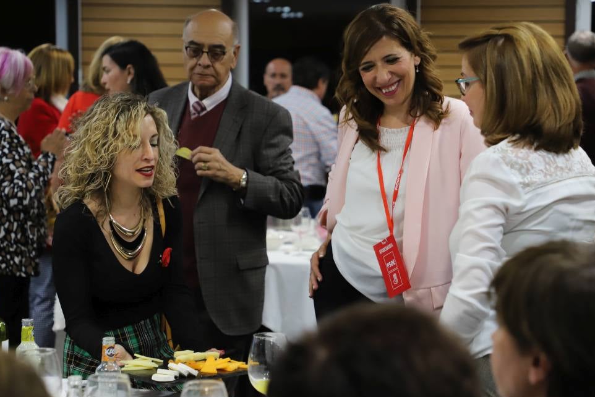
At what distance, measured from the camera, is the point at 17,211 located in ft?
13.0

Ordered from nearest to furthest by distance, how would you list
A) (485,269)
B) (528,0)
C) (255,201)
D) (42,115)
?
(485,269) < (255,201) < (42,115) < (528,0)

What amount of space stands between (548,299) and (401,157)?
4.59ft

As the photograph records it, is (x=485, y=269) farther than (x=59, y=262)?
No

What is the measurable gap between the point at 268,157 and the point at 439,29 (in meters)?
4.60

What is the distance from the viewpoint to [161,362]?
2066 mm

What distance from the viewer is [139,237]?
2.63 meters

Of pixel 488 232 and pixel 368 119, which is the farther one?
pixel 368 119

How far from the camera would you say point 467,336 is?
6.28ft

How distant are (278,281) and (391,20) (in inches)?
75.7

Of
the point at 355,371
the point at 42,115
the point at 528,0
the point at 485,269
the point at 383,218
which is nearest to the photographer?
the point at 355,371

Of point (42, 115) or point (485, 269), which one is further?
point (42, 115)

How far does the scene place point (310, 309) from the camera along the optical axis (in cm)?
401

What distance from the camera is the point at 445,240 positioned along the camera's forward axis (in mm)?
2313

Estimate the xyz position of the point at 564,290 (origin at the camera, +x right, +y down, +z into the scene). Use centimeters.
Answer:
(36, 13, 111)

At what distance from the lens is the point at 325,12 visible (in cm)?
883

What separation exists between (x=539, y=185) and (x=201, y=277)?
165cm

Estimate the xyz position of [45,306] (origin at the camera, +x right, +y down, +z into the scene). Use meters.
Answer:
(-1.49, 0.64, 4.92)

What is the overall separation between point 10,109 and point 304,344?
3571 mm

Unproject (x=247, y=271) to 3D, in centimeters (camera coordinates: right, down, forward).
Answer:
(-20, 29, 326)

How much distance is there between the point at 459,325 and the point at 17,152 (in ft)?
8.97

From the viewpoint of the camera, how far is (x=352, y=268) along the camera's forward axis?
2520 mm

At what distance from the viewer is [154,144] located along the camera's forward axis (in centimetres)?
272
